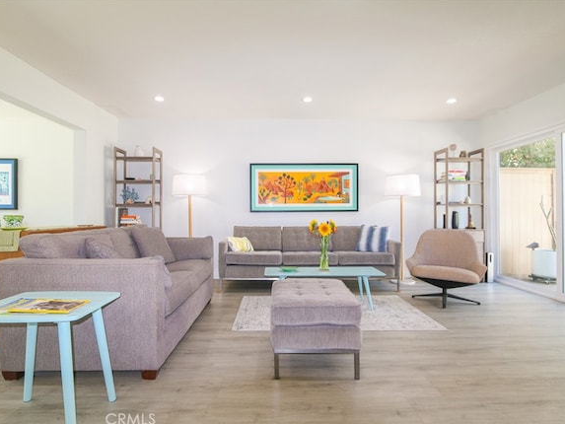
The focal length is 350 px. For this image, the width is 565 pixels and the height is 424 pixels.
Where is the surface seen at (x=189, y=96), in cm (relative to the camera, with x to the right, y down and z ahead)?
(-114, -143, 427)

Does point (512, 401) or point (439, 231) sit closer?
point (512, 401)

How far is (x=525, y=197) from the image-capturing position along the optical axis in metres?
4.80

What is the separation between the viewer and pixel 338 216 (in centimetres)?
551

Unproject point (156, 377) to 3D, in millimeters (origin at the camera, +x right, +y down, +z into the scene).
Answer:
(-772, 1009, 2108)

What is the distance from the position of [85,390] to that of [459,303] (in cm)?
370

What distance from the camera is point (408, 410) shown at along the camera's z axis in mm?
1800

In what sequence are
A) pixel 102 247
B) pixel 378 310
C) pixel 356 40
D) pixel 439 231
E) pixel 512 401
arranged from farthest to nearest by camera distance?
pixel 439 231 → pixel 378 310 → pixel 356 40 → pixel 102 247 → pixel 512 401

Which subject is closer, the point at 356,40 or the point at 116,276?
the point at 116,276

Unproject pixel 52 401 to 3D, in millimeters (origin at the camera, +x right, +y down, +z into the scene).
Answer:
(-1237, 1021, 1842)

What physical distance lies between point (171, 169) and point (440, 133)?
429 cm

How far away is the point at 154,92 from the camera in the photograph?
4120mm

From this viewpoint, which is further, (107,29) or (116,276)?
(107,29)

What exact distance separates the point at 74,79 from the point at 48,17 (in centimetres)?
132

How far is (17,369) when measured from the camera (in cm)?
202

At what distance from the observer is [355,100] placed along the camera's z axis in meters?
4.48

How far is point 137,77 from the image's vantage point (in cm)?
365

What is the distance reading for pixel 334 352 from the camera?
2.13 metres

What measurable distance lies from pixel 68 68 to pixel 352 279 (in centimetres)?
428

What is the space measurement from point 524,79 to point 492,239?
243cm

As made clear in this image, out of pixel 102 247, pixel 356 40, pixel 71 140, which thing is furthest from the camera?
pixel 71 140

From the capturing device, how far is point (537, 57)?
3.30m

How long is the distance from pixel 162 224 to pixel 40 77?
2.54 m
